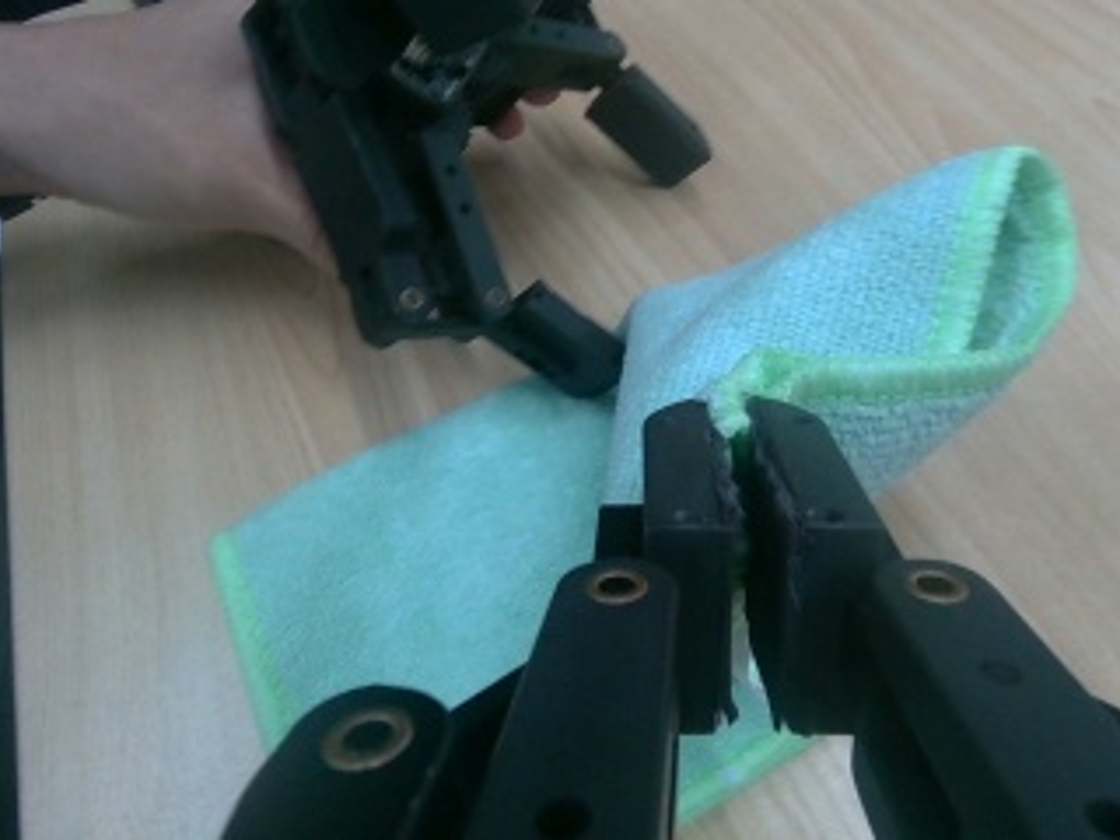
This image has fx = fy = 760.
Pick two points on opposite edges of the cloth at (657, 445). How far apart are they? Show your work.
Physical span ≈ 21.0 cm
Edge pixels: (240, 654), (1073, 237)
Span in pixels = √((1073 - 240)² + (654 - 237)²) = 932 px
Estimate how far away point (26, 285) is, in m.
0.275
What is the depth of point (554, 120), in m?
0.304
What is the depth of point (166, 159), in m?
0.203
